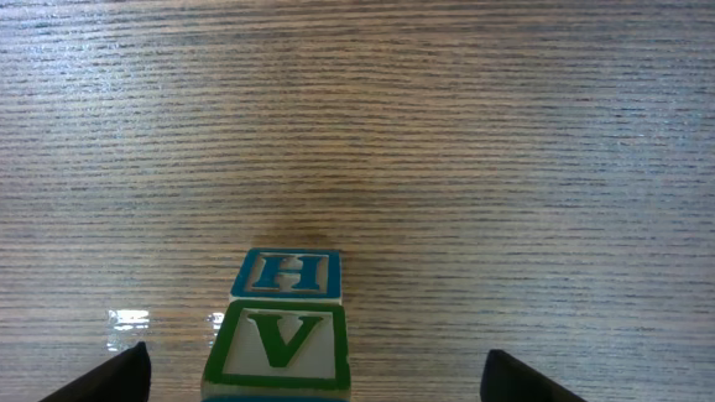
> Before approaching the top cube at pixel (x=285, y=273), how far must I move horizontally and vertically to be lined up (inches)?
left by 0.3 inches; up by 0.5 inches
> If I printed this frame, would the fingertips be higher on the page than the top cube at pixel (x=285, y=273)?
no
